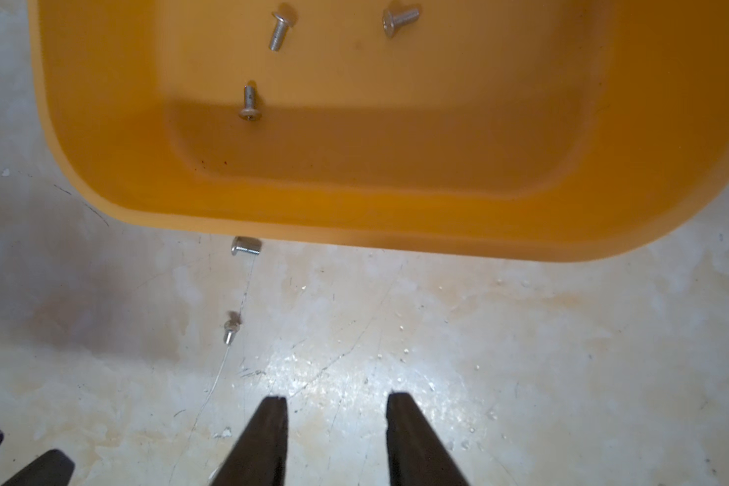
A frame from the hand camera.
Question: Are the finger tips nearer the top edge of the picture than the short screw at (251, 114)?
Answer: no

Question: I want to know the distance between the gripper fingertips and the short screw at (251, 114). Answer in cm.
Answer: 14.2

